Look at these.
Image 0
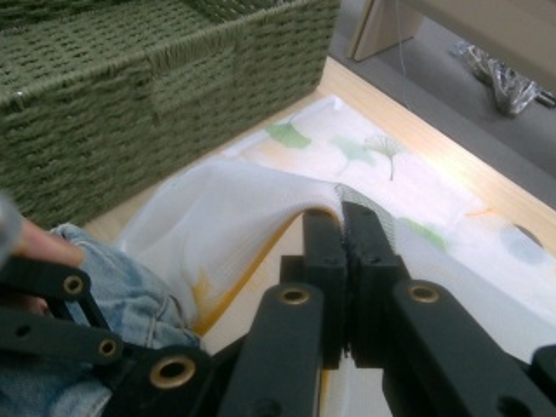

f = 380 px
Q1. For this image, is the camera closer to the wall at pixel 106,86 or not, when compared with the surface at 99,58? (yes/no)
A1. yes

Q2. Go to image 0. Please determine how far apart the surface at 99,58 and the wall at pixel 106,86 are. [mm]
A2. 215 millimetres

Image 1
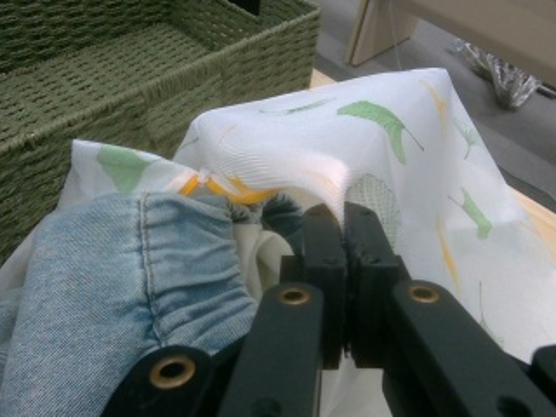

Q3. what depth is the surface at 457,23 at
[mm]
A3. 1413 millimetres

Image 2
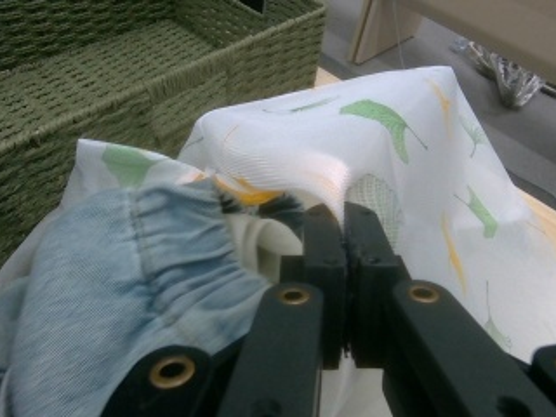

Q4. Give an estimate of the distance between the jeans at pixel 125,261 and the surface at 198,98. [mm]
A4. 241 millimetres

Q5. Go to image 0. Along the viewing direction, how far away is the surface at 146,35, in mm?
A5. 457 millimetres

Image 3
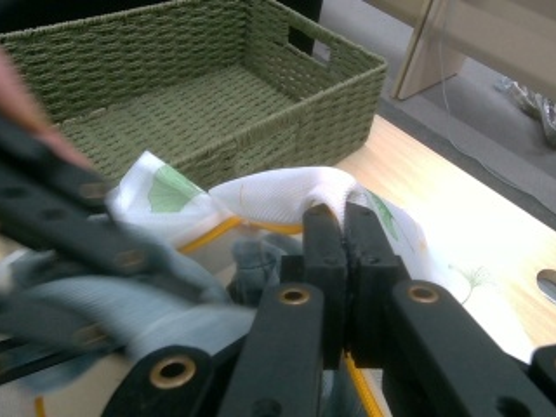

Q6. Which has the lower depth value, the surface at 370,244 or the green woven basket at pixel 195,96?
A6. the surface at 370,244

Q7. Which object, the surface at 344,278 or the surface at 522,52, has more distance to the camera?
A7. the surface at 522,52

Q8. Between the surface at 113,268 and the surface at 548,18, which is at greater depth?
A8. the surface at 548,18

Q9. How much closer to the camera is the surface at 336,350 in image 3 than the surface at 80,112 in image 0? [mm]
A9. 159 millimetres

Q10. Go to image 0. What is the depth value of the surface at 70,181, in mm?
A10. 263 millimetres

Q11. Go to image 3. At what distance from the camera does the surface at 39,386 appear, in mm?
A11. 108 millimetres

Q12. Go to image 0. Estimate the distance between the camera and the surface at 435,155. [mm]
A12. 427 millimetres

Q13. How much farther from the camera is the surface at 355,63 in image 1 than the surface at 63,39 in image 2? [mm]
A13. 1333 millimetres

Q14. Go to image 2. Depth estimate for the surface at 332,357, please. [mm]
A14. 79 millimetres

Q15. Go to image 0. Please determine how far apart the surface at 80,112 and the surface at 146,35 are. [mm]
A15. 266 millimetres

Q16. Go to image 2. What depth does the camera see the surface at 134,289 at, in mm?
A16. 108 millimetres

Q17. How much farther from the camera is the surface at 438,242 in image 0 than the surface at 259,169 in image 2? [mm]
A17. 203 millimetres

